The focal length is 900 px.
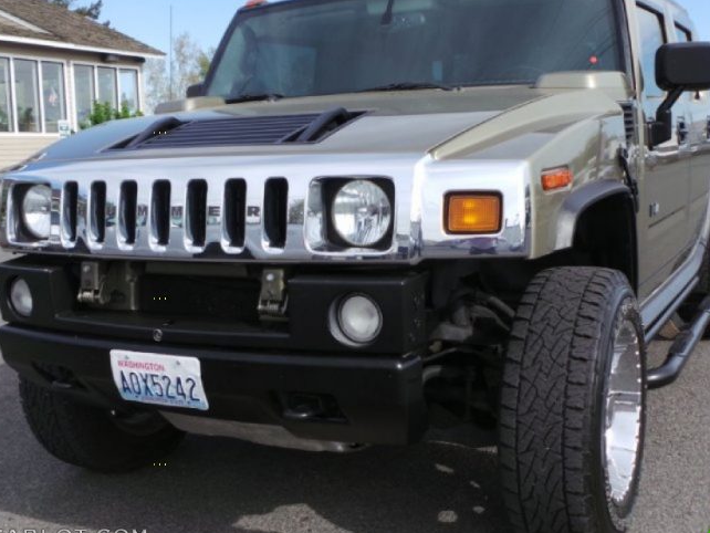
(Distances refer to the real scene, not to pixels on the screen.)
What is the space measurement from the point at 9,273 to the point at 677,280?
10.2 ft

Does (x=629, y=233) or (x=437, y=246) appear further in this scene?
(x=629, y=233)

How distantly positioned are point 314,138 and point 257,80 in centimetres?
154

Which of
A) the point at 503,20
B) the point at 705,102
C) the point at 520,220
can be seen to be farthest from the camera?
the point at 705,102

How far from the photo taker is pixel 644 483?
3434 mm

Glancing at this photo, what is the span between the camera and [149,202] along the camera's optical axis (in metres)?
2.67

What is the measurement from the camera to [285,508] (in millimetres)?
3342

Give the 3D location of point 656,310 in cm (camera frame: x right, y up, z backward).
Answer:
(130, -19, -384)

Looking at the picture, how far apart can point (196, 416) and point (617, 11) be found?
2322 millimetres

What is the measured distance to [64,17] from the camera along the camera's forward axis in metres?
27.8

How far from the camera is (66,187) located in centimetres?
287

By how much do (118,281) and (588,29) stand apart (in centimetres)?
211

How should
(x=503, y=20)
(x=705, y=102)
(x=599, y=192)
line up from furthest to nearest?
1. (x=705, y=102)
2. (x=503, y=20)
3. (x=599, y=192)

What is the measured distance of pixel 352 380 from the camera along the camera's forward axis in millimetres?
2426

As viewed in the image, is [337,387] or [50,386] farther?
[50,386]

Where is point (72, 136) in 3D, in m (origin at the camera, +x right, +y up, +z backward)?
(-1.08, 0.50, -3.46)

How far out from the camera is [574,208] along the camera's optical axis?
2.61m

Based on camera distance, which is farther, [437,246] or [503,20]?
[503,20]

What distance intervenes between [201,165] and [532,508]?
53.6 inches

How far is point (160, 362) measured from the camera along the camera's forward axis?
268 cm

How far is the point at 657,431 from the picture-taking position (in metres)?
4.00

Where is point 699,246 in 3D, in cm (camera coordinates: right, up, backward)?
(201, 12, -521)

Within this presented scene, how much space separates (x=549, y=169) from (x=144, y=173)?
47.1 inches
